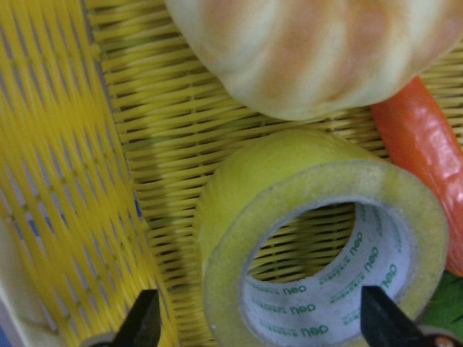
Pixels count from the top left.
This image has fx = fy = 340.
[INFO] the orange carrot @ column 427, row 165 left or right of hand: Right
